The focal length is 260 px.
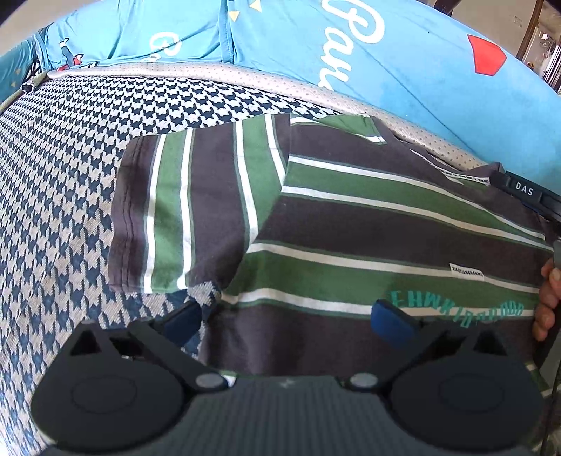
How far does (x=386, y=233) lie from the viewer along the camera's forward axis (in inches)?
7.26

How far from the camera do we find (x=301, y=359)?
0.14m

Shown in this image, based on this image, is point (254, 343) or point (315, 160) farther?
point (315, 160)

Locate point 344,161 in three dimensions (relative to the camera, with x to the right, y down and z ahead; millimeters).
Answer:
(49, -69, 212)

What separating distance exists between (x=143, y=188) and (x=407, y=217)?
218mm

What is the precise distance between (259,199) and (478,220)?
8.07 inches

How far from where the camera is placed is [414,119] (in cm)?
27.3

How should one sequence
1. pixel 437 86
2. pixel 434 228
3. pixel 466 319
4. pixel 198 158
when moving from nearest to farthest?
pixel 466 319
pixel 434 228
pixel 198 158
pixel 437 86

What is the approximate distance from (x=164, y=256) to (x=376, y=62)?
308 millimetres

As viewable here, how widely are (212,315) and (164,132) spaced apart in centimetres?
20.0

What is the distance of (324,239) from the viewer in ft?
0.58

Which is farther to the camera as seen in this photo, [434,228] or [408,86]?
[408,86]

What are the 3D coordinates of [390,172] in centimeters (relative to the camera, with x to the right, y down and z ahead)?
(9.2, -6.2, 21.4)

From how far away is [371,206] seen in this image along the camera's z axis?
19.4cm

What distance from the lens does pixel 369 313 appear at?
0.516 ft

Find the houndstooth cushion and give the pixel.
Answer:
(63,182)

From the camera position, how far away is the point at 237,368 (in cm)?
12.8

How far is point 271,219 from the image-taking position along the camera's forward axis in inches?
6.95
